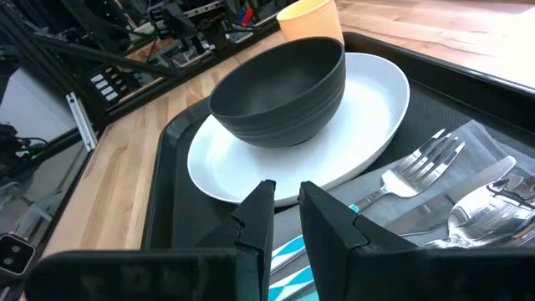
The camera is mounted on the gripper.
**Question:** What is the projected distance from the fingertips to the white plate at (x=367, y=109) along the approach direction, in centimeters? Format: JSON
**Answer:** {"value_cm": 20.0}

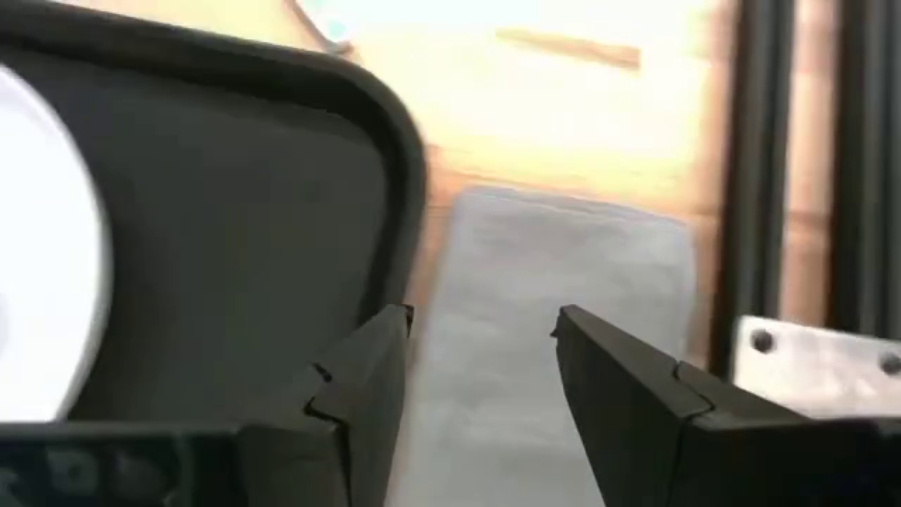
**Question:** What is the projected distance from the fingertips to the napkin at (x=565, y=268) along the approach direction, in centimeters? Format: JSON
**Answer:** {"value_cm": 11.9}

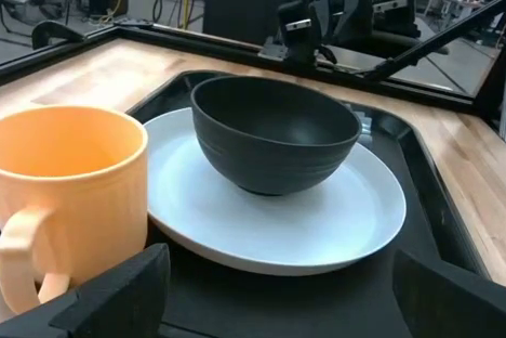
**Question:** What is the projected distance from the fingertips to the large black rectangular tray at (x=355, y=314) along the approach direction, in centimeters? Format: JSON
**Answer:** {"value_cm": 12.6}

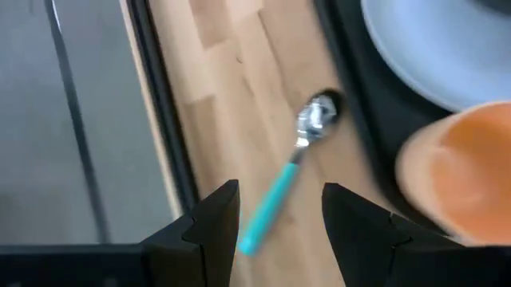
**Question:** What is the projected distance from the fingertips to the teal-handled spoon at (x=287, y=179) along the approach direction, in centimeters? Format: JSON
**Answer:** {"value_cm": 13.4}

